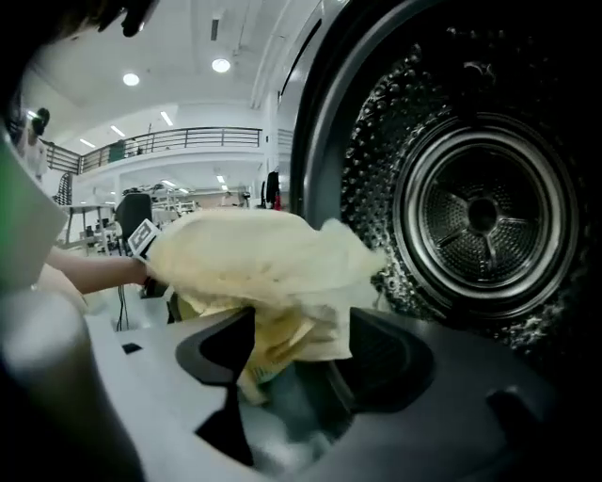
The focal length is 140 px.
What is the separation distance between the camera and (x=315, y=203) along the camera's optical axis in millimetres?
199

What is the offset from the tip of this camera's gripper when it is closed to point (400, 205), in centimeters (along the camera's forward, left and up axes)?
(33.4, -36.3, 16.9)

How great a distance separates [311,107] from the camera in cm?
14.0

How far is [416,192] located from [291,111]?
0.481m

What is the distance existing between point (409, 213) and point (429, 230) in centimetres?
9.2

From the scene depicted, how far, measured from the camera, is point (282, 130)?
0.210 m

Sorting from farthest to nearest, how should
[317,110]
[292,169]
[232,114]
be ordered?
[232,114]
[292,169]
[317,110]

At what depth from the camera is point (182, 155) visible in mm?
3413

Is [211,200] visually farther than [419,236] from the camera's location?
Yes

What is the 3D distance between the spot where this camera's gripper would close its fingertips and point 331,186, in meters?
0.169

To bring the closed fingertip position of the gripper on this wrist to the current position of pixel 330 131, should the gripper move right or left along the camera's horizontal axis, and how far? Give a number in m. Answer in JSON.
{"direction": "right", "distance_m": 0.043}

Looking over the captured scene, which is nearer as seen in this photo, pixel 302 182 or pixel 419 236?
pixel 302 182

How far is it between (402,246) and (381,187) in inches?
8.93

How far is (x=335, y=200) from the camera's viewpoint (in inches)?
8.54

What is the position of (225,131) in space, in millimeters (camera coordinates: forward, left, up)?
(3878, 2614, 3703)

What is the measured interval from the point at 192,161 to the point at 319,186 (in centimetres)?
547.3

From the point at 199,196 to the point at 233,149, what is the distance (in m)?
2.173

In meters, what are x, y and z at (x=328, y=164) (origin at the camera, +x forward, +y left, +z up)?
(0.179, -0.038, 0.101)

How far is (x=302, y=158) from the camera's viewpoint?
0.185 meters

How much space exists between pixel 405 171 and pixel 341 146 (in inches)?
15.45

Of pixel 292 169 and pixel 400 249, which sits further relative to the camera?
pixel 400 249

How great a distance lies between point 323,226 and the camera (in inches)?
8.55

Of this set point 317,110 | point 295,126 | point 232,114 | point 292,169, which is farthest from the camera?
point 232,114

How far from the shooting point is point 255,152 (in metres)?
4.343

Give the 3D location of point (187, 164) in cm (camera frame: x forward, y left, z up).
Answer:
(359.9, 370.5, 242.1)

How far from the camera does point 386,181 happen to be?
390 millimetres
